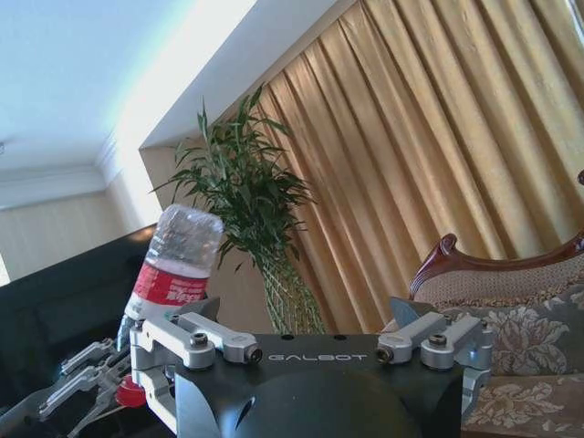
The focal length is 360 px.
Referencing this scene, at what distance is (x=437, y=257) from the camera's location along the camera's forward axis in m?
1.678

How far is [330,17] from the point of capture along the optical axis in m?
2.233

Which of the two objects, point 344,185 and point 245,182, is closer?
point 245,182

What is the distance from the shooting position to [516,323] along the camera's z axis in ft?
4.111

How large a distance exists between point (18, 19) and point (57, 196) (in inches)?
73.88

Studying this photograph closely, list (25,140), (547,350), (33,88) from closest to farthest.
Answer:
(547,350) → (33,88) → (25,140)

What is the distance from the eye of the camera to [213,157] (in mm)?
2238

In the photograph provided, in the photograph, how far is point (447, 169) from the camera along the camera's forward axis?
208.7 cm

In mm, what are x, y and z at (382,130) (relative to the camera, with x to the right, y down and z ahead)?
(604, -585, 2278)

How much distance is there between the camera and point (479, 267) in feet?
5.104

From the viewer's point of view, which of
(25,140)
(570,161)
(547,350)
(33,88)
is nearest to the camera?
(547,350)

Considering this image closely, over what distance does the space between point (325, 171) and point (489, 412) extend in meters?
1.843

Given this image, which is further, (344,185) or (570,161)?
(344,185)

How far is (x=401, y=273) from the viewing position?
2.457 m

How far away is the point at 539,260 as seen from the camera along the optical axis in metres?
1.396

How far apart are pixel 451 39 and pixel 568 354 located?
1605 mm

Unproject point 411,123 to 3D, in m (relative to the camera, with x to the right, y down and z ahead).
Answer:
(0.739, -0.589, 2.143)

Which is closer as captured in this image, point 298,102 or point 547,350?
point 547,350

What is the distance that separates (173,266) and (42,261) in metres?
3.197

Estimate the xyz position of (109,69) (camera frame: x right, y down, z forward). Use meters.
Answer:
(-1.056, -0.899, 2.097)

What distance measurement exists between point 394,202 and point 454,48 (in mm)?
939

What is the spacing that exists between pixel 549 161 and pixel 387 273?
3.845 ft

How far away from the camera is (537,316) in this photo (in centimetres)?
121.6
